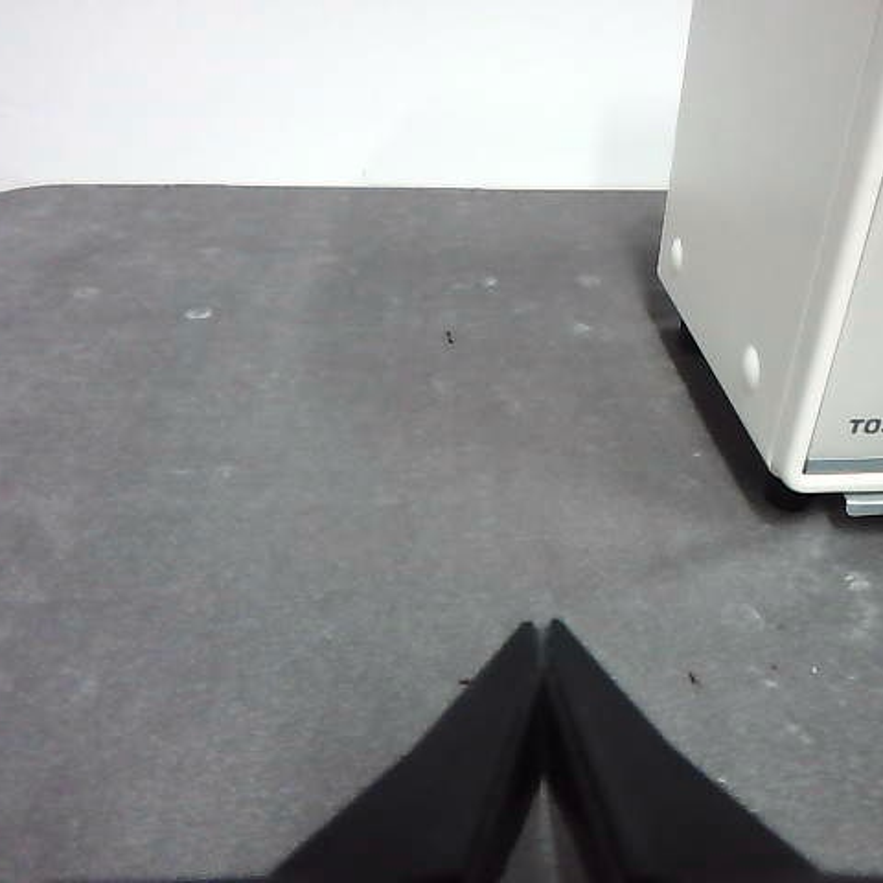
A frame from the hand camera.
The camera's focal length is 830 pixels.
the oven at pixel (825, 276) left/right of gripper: right
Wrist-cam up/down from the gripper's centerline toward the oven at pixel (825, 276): up
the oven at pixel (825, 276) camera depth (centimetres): 27.8
